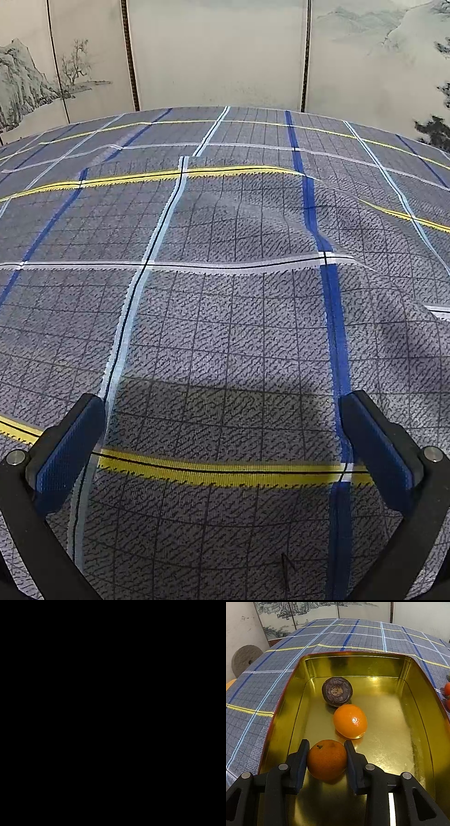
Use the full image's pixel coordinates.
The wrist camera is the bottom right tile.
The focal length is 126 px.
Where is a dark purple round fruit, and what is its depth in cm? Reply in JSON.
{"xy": [337, 691], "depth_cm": 15.6}
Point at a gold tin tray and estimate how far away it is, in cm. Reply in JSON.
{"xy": [434, 719], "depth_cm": 10.7}
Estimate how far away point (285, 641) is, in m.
0.370
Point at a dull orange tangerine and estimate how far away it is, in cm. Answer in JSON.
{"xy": [327, 759], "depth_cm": 9.3}
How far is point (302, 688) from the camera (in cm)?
18.1
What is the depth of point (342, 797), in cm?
10.3
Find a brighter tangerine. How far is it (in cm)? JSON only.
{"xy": [350, 721], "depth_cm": 12.2}
